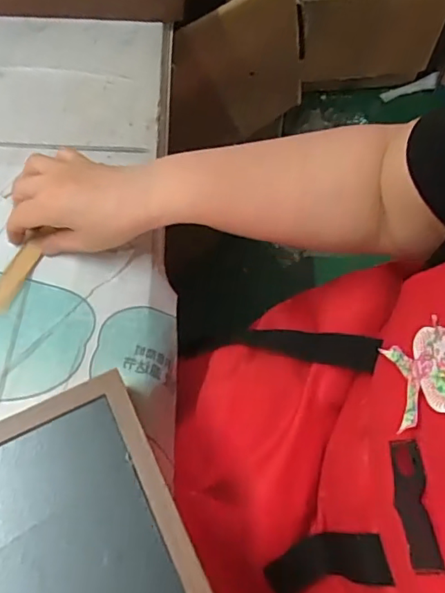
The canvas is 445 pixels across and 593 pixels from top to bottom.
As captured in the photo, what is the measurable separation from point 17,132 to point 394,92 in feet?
3.90

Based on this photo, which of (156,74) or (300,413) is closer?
(300,413)

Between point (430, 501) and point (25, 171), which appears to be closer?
point (430, 501)

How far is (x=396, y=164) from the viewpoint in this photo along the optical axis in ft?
1.25

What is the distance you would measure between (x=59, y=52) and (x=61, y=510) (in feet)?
1.49

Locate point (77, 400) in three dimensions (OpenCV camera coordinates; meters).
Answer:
(-0.093, 0.066, 0.351)

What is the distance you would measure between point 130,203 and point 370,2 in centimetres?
106.8

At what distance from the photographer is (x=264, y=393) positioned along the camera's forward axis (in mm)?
477

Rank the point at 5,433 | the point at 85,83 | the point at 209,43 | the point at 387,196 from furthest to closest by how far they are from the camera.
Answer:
the point at 209,43 > the point at 85,83 > the point at 387,196 > the point at 5,433

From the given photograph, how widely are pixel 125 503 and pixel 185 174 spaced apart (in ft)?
0.72

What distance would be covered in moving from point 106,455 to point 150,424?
0.06m

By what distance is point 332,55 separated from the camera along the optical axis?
1289 mm

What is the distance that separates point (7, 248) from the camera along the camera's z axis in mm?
447

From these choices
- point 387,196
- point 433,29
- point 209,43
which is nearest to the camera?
point 387,196

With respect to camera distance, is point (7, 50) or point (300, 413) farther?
point (7, 50)

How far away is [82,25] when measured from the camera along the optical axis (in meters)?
0.57

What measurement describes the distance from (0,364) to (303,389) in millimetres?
247

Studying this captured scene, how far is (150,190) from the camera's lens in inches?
14.99

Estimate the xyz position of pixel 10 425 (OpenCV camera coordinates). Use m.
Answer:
(-0.134, 0.081, 0.344)

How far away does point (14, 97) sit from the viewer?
1.727 feet

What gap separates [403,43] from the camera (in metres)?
1.30

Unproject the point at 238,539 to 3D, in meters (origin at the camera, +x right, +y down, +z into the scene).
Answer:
(0.012, 0.195, 0.457)

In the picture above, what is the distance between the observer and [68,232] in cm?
40.5
